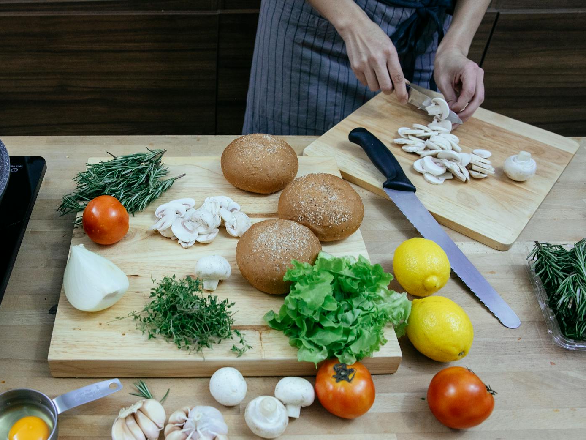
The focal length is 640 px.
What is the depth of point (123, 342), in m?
0.648
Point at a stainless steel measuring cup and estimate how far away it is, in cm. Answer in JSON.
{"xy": [44, 407], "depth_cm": 59.3}
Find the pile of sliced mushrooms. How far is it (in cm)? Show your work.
Pixel: (200, 220)
Opposite edges: (151, 227), (248, 217)
Size in pixels = sqrt((248 - 151)^2 + (227 - 217)^2) = 98 px
Real size ≈ 11.7 cm
Depth = focal length * real size / size in pixels = 640 * 11.7 / 98 = 76.4 cm
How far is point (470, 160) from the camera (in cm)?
86.9
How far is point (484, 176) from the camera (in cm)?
86.1
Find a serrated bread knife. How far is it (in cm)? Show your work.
Pixel: (430, 224)
Opposite edges: (353, 129), (514, 328)
Size in pixels = sqrt((514 - 353)^2 + (328 - 129)^2) = 256 px
Real size ≈ 32.1 cm
Depth = focal length * real size / size in pixels = 640 * 32.1 / 256 = 80.2 cm
